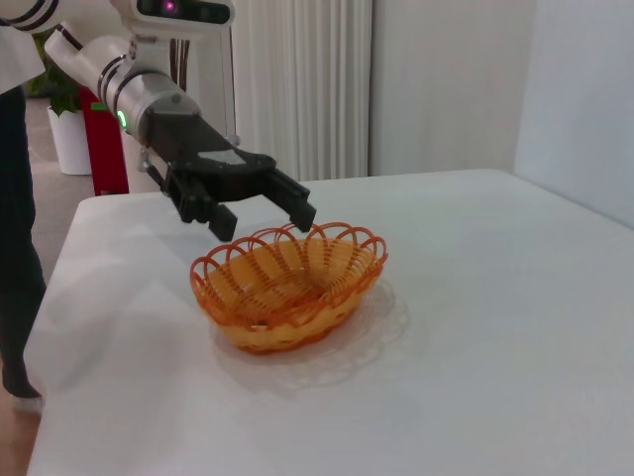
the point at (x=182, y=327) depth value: 0.456 m.
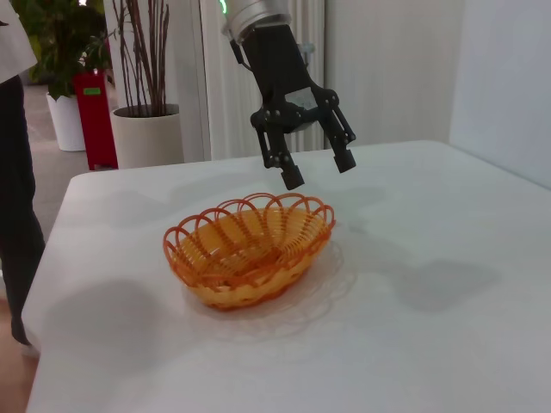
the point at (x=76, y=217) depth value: 0.620 m.
